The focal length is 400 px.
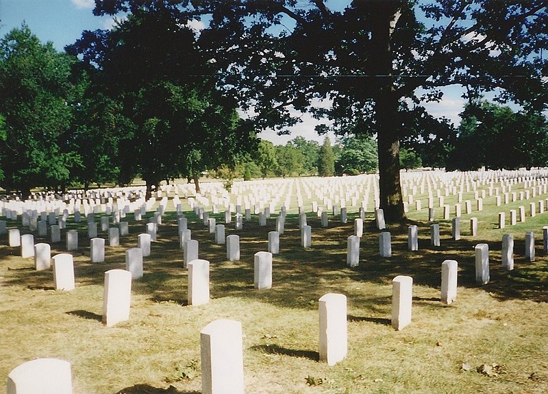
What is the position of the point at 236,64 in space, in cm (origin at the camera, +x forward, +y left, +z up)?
(1407, 132, 469)

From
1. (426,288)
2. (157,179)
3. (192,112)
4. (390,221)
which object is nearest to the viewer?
(426,288)

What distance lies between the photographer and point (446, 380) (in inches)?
156

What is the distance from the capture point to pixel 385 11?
12.9m

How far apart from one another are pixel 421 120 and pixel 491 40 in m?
3.06

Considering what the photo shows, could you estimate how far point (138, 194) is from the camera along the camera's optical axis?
34531 mm

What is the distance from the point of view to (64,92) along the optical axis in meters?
38.8

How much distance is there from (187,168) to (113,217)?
1373 centimetres

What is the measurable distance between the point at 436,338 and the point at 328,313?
66.2 inches

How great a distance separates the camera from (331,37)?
13273 mm

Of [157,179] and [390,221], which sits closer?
[390,221]

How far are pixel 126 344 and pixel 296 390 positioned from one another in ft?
7.72

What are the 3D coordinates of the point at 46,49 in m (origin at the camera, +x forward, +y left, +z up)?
(38.75, 22.15, 14.32)

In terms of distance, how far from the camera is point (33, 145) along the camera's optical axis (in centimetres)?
3531

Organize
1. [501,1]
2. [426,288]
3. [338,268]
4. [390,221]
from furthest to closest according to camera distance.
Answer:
[390,221]
[501,1]
[338,268]
[426,288]

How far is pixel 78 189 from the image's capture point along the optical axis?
2111 inches

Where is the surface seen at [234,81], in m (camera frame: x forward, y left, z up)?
(13.87, 1.37, 4.01)

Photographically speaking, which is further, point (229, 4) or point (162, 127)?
point (162, 127)

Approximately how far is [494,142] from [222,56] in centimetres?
5431

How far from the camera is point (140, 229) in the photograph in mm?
16641

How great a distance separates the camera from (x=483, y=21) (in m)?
11.8

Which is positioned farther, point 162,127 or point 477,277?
point 162,127

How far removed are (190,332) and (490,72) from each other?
11501 mm
